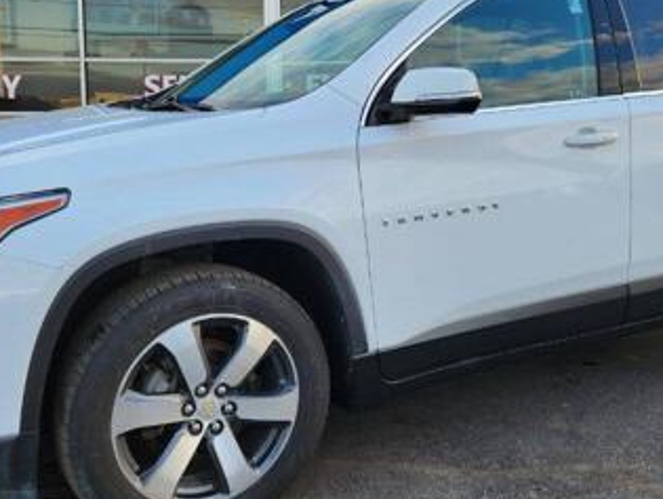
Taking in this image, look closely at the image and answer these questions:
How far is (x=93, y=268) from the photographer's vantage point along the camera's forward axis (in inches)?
99.9

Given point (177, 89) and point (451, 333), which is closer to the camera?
point (451, 333)

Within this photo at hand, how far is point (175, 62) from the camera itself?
1240 cm

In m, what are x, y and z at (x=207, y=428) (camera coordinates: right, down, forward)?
(-0.38, 0.54, 2.77)

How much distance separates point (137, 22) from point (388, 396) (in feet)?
34.2

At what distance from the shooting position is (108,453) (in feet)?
8.56

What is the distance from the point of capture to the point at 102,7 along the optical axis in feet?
40.4

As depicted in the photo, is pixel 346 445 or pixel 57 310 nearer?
pixel 57 310

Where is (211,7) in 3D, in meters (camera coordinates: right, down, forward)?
(-1.70, -3.45, 12.42)

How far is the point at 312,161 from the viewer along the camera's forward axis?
2.80 metres

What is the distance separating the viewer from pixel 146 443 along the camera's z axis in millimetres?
2841

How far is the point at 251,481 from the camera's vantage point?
113 inches

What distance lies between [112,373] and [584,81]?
203 cm

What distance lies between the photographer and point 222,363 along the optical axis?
2806 mm

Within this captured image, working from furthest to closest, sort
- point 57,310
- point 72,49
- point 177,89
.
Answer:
point 72,49
point 177,89
point 57,310

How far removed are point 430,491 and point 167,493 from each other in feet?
3.07

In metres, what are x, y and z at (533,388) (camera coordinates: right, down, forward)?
(0.93, 0.63, 4.04)

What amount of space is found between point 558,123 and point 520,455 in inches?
50.0

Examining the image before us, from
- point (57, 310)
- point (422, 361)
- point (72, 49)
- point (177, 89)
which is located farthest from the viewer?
point (72, 49)

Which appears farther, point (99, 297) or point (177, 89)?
point (177, 89)

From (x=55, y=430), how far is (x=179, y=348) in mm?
415

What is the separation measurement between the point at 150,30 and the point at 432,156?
10242mm

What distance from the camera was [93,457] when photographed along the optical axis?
259 centimetres
